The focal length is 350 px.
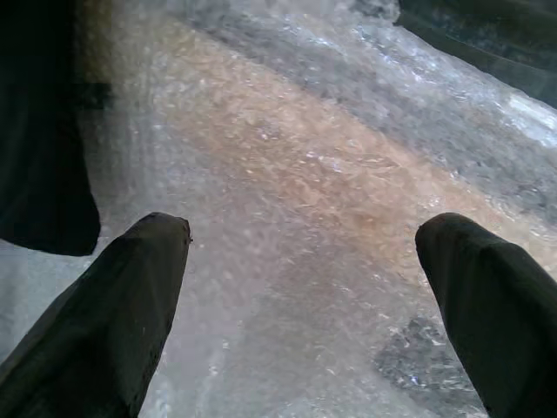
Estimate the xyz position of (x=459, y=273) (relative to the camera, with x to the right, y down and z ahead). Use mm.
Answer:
(42, 16, 79)

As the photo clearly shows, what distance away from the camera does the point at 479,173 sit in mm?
141

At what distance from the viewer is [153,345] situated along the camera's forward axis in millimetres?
77

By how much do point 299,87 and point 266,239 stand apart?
68 mm

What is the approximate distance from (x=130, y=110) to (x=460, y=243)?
15.4 centimetres

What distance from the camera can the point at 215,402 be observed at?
0.628ft

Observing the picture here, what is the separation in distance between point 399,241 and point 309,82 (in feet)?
0.25

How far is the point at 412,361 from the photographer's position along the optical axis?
0.529 feet

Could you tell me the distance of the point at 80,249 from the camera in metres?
0.20

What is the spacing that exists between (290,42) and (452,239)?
0.370ft

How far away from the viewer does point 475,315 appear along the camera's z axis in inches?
2.88

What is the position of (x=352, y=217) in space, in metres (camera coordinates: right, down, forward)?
(0.032, 0.006, 0.148)

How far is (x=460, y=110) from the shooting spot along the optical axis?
15.0 centimetres

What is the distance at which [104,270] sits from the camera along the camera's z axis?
0.07 m

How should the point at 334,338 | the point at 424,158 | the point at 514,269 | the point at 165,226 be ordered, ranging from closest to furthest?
the point at 514,269 < the point at 165,226 < the point at 424,158 < the point at 334,338

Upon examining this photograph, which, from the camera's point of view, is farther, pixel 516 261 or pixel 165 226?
pixel 165 226

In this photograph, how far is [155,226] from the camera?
86 mm

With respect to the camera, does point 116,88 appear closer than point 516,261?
No

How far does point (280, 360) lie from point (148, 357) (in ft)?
0.38

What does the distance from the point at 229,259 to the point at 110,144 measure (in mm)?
84

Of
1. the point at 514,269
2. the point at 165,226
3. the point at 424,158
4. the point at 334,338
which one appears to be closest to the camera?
the point at 514,269

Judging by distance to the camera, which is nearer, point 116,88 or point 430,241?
point 430,241

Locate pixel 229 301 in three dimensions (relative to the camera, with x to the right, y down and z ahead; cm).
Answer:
(-2.3, 4.9, 17.5)
